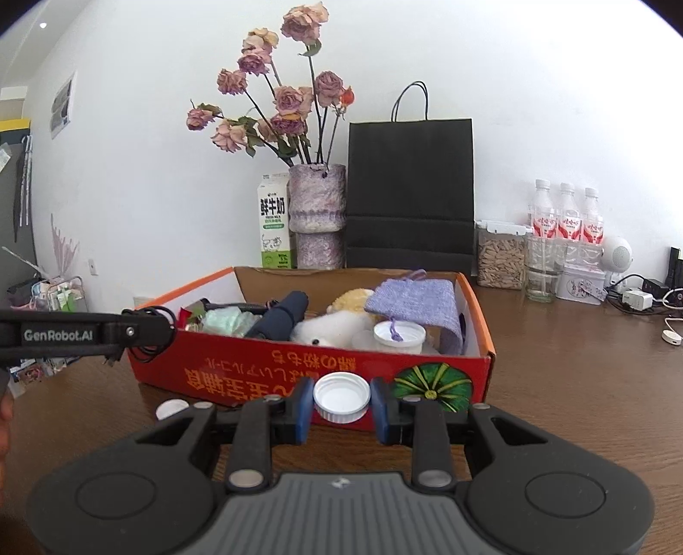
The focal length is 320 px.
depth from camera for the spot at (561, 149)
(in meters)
0.544 meters
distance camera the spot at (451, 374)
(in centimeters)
18.4 centimeters
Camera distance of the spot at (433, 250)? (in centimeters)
59.7 centimeters
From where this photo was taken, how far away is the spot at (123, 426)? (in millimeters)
206 millimeters
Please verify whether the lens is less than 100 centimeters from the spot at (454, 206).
yes
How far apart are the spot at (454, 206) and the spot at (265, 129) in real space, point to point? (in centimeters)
43.3 centimeters
